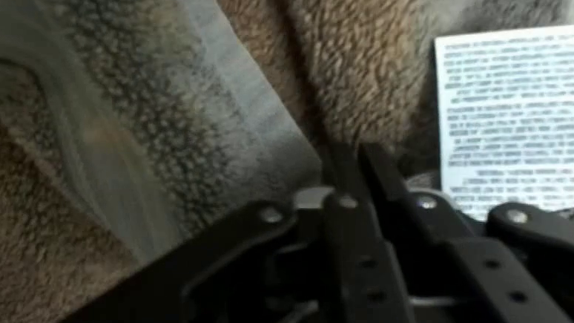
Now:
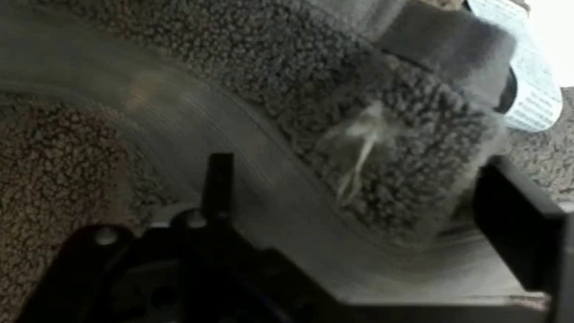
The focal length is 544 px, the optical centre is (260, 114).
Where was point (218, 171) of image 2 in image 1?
on the gripper
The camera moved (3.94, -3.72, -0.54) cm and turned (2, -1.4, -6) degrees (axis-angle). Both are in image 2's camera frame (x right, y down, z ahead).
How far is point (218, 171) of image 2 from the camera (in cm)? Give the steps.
In image 1: it moves with the camera, so can't triangulate
Estimated depth ≈ 14.6 cm
